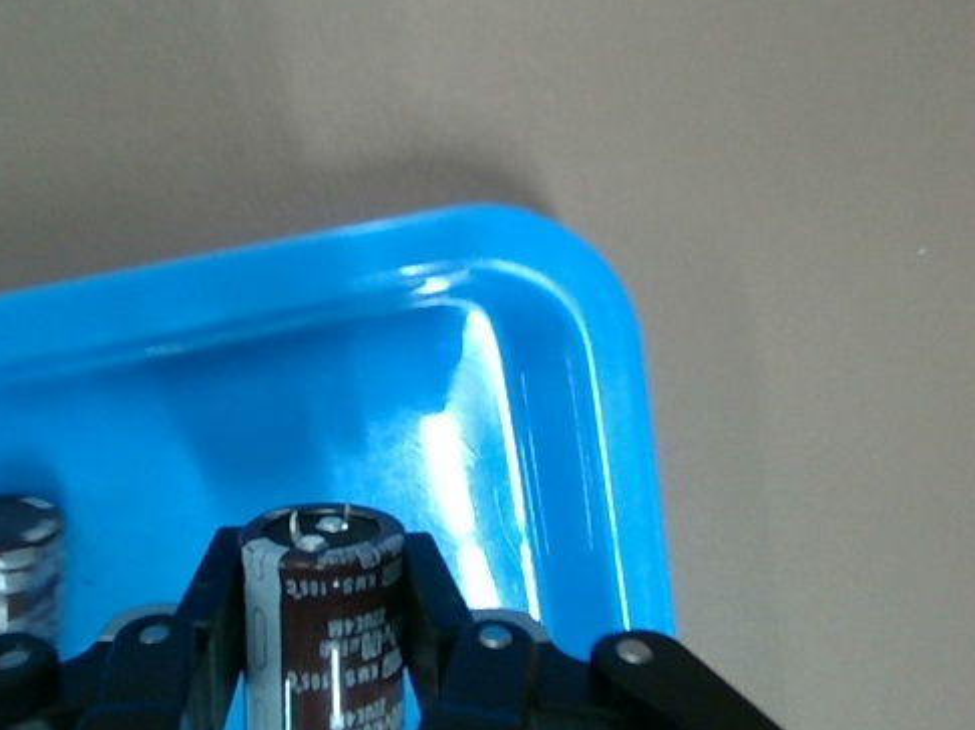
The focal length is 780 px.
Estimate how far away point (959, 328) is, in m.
0.205
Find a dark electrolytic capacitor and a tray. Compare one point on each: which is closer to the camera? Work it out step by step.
Dark electrolytic capacitor: at (322, 564), depth ≈ 13.1 cm
Tray: at (435, 369), depth ≈ 19.3 cm
Comparison: 13.1 < 19.3
Closer to the camera: dark electrolytic capacitor
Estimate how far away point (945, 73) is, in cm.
19.3
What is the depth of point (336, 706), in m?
0.130
